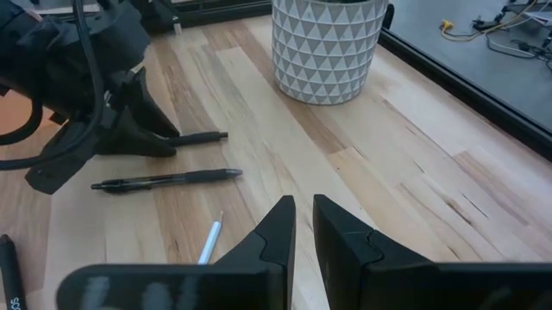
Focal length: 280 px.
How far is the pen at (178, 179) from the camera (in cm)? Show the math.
Actual span: about 14.2 cm
Opposite edges: (92, 188), (242, 173)
Span in pixels = sqrt((242 - 92)^2 + (188 - 173)^2) = 151 px
Depth = focal length * actual span / span in pixels = 280 * 14.2 / 151 = 26.3 cm
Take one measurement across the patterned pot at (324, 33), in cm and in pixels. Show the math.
Actual span: about 12.1 cm
Opposite edges: (272, 52), (373, 52)
Span in pixels = 373 - 272 = 101 px
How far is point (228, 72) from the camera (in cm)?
41.4
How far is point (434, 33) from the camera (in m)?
2.531
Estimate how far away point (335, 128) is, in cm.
33.7
